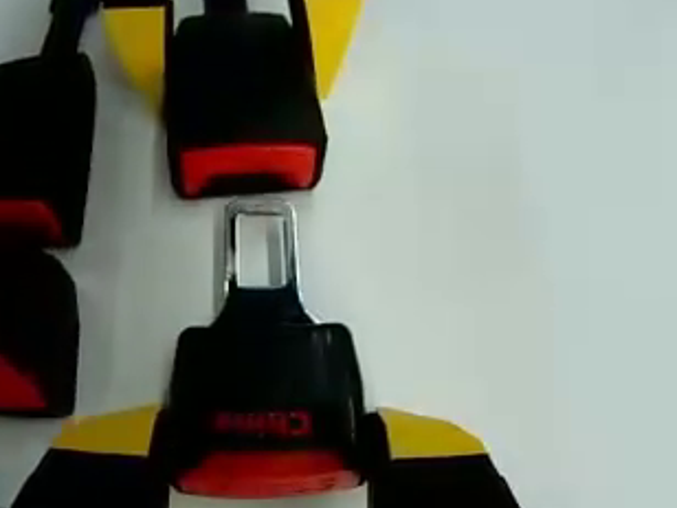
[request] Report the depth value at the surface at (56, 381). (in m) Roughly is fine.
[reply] Close to 0.11 m.
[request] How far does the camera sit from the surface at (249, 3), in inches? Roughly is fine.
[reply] Roughly 8 in.
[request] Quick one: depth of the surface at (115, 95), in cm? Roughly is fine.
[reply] It's roughly 17 cm from the lens.
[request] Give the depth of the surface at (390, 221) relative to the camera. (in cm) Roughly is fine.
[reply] Around 17 cm.
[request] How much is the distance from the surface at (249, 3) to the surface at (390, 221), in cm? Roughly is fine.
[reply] Just about 13 cm.
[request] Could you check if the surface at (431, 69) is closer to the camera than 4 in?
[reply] No
